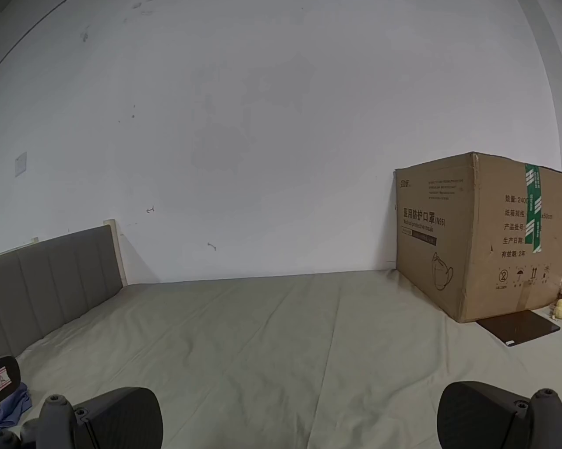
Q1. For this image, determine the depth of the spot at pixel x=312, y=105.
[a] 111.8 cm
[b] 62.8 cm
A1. a

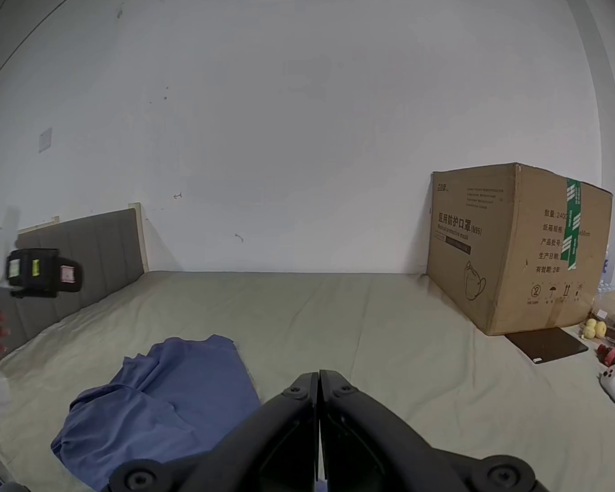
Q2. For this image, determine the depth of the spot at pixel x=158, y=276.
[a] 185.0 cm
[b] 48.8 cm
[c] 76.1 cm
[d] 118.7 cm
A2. d

